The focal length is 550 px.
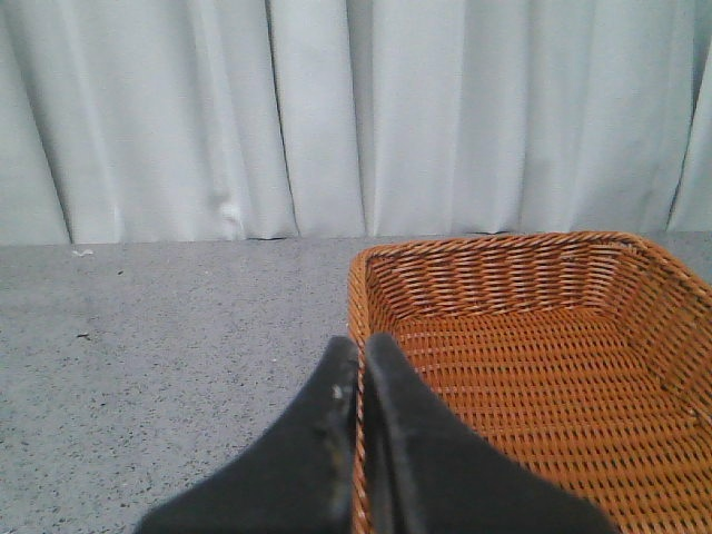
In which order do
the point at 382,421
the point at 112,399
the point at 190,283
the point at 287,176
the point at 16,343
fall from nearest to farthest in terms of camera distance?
the point at 382,421
the point at 112,399
the point at 16,343
the point at 190,283
the point at 287,176

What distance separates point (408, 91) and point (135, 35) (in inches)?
11.35

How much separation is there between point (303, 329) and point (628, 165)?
38.6cm

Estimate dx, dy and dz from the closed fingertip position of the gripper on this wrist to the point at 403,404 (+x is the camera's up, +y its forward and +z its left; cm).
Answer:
(0.9, -3.4, -0.7)

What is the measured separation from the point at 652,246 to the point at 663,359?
0.318 ft

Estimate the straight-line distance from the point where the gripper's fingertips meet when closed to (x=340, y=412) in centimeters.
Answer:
3.7

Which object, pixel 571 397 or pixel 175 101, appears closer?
pixel 571 397

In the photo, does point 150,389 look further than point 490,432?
Yes

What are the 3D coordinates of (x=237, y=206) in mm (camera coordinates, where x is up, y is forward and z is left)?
(45, 644, 140)

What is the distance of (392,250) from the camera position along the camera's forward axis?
45.5 cm

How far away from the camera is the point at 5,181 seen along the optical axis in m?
0.648

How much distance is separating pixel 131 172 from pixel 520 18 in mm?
456

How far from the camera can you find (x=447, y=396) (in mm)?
370

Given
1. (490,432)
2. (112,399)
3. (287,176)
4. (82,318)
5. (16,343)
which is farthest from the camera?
(287,176)

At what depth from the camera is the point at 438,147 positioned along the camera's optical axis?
1.982ft

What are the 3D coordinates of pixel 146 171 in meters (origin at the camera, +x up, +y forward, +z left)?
(0.084, 0.637, 0.243)

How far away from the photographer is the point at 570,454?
0.321 m

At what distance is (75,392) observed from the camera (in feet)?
1.353

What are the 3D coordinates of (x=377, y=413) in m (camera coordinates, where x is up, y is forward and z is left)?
(-0.026, 0.086, -0.003)

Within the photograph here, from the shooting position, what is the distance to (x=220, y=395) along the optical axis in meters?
0.400

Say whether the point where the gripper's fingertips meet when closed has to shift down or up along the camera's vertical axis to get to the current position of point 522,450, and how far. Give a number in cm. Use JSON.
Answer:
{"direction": "down", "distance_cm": 8.7}

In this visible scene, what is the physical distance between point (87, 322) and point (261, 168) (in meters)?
0.237

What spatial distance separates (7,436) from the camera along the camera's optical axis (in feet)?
1.215

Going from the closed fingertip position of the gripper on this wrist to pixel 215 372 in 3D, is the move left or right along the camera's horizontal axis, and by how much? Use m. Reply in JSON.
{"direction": "left", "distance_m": 0.109}

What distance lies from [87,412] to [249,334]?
0.135 metres

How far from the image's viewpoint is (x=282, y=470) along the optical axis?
0.208 feet

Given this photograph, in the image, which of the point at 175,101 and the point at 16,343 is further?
the point at 175,101
